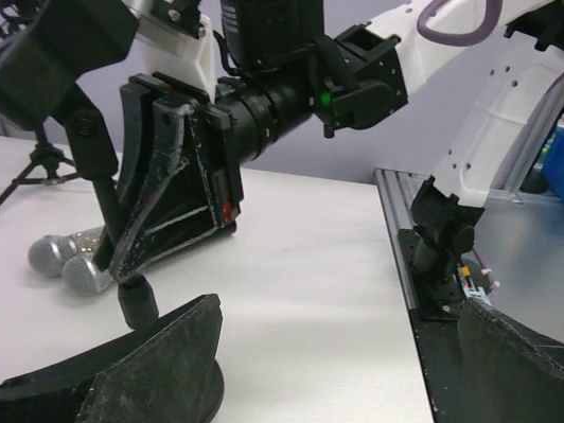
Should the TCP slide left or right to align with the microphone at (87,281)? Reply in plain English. Horizontally, the microphone at (87,281) is offset from the gripper to the left.
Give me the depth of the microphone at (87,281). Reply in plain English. Relative to the camera, the microphone at (87,281) sits at a depth of 47.3 centimetres.
